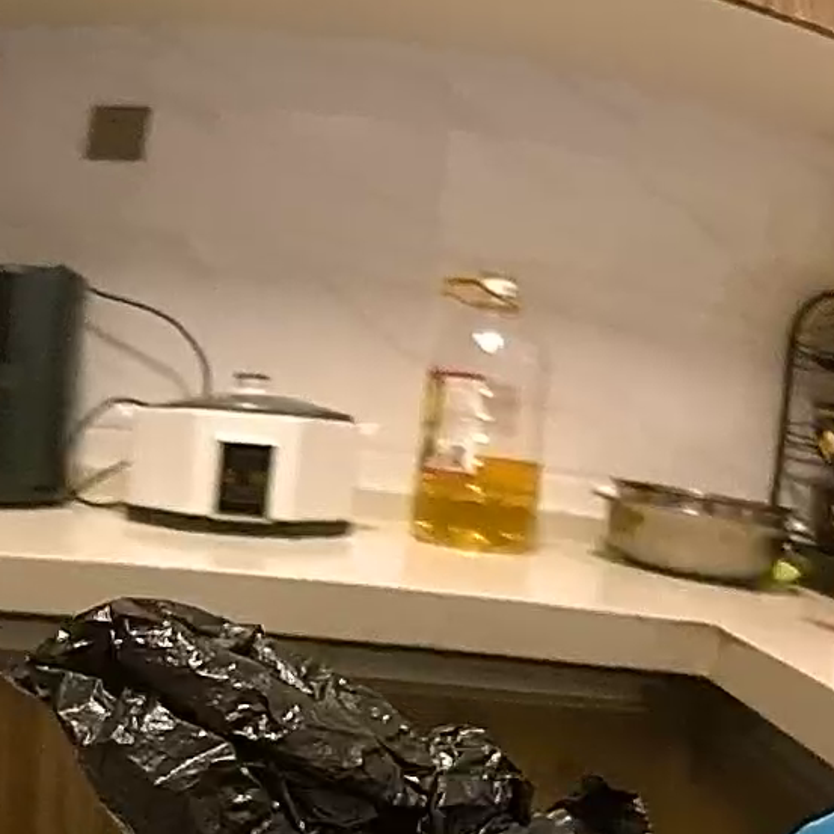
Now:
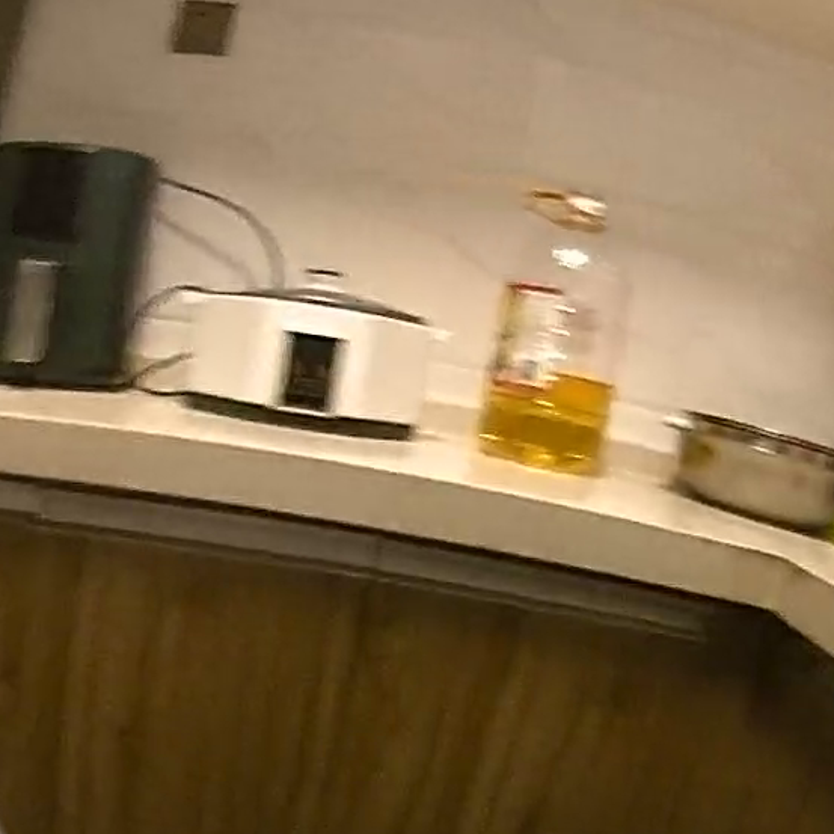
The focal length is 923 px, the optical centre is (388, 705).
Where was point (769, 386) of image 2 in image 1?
[695, 441]
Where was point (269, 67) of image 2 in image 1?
[185, 167]
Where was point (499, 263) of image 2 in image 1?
[422, 348]
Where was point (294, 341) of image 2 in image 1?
[227, 451]
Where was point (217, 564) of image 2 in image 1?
hidden
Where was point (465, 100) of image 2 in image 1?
[377, 187]
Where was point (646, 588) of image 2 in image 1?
[583, 668]
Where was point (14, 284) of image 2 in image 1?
out of view
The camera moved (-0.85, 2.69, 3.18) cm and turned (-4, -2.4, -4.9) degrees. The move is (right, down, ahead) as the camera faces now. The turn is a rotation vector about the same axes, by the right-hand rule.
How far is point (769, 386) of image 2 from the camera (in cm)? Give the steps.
Match in image 1: (695, 441)
Lens distortion: too large to triangulate
Estimated depth ≈ 122.3 cm
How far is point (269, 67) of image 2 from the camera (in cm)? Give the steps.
Match in image 1: (185, 167)
Lens distortion: too large to triangulate
Estimated depth ≈ 105.6 cm
